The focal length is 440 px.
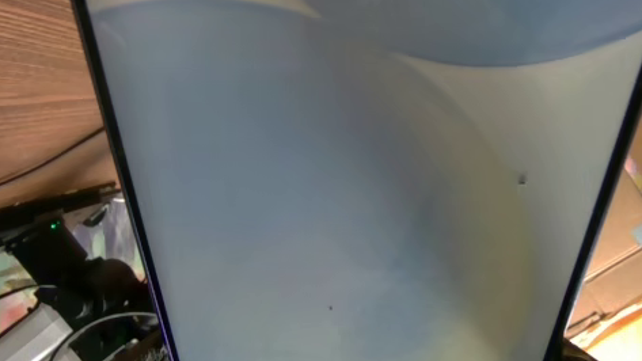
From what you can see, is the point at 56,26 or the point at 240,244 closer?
the point at 240,244

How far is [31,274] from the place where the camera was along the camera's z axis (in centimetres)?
54.3

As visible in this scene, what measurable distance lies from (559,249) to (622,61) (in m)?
0.03

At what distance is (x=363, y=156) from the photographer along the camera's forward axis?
0.223 feet

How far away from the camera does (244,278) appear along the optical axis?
7.9 cm

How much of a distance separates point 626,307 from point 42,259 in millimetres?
1145

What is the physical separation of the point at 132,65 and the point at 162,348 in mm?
52

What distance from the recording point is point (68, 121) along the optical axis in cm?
44.4

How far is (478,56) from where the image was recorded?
0.195ft

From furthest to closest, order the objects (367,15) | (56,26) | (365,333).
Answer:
(56,26), (365,333), (367,15)

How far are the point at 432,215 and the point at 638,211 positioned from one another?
110.2 centimetres

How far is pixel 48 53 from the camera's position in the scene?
33.4cm

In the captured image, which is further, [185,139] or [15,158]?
[15,158]

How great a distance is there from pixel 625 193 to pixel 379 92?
3.572 ft

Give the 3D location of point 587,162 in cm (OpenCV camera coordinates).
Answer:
(4.1, -0.3, 6.4)

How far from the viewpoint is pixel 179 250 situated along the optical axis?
0.08 m

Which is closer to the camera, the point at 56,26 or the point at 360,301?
the point at 360,301

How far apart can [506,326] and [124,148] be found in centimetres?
7.2

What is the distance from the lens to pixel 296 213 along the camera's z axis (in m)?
0.07

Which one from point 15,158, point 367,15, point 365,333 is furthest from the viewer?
point 15,158

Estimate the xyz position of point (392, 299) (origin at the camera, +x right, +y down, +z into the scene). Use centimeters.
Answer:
(1.3, 2.1, 7.8)

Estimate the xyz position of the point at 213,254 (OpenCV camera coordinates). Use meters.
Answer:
(-0.018, 0.013, 0.078)

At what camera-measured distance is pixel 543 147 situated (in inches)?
2.52
